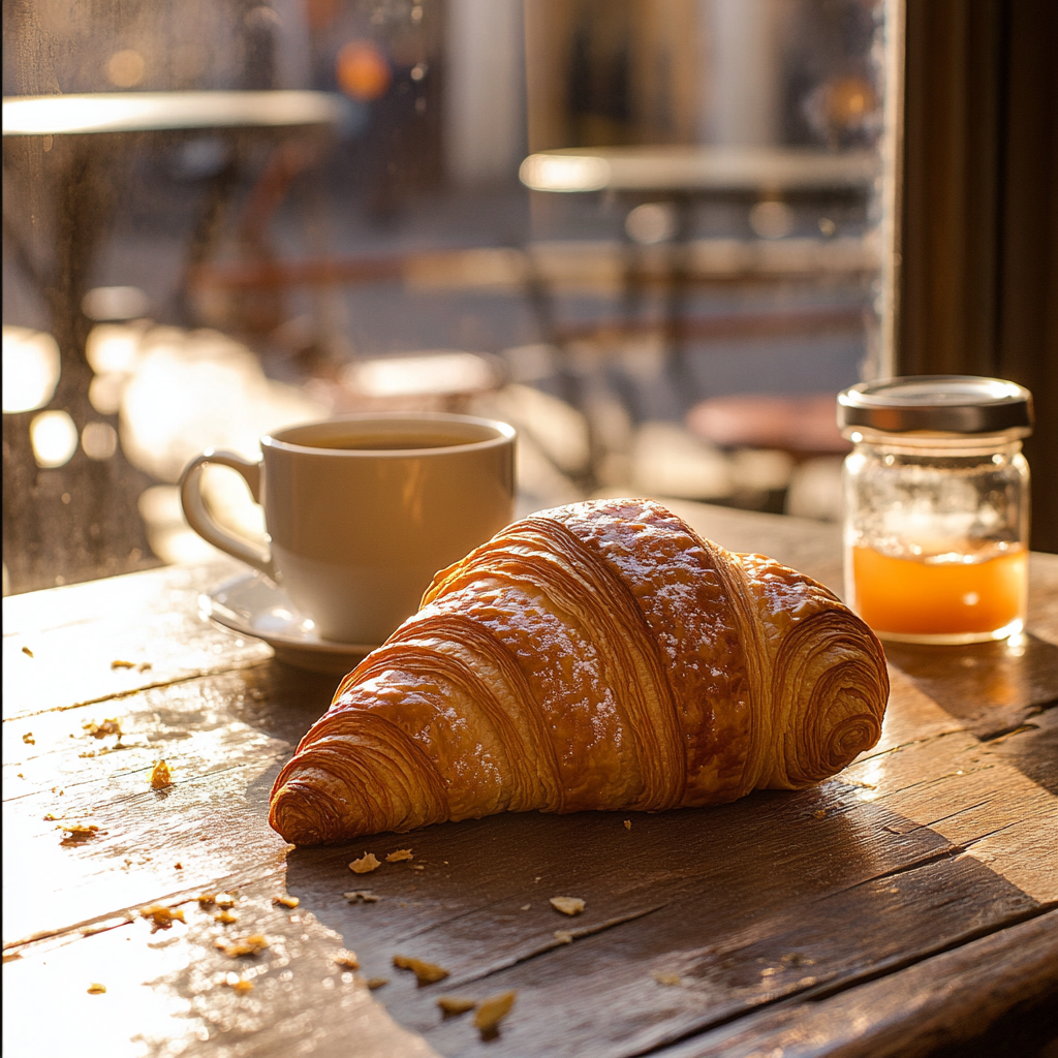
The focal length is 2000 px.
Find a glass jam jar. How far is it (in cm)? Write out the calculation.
Location: (937, 505)
Edge pixels: (933, 375), (941, 642)
Size in the image = √((941 − 933)² + (642 − 375)²) = 267 px
Actual size ≈ 8.4 cm
Depth = focal length × actual size ÷ size in the image = 2000 × 8.4 ÷ 267 = 62.9 cm
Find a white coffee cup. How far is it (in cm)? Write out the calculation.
Location: (367, 511)
Edge pixels: (215, 546), (514, 476)
Size in the image = √((514 − 215)² + (546 − 476)²) = 307 px
Actual size ≈ 9.0 cm
Depth = focal length × actual size ÷ size in the image = 2000 × 9.0 ÷ 307 = 58.6 cm
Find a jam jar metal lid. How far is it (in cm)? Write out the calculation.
Location: (937, 404)
Edge pixels: (838, 404), (1030, 404)
Size in the image = 1030 − 838 = 192 px
Actual size ≈ 5.9 cm
Depth = focal length × actual size ÷ size in the image = 2000 × 5.9 ÷ 192 = 61.5 cm
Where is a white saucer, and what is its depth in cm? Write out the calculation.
Location: (277, 624)
Edge pixels: (214, 590), (355, 664)
Size in the image = √((355 − 214)² + (664 − 590)²) = 159 px
Actual size ≈ 4.9 cm
Depth = focal length × actual size ÷ size in the image = 2000 × 4.9 ÷ 159 = 61.6 cm
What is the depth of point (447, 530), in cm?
59.0
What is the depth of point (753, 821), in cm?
49.8
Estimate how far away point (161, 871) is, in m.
0.48
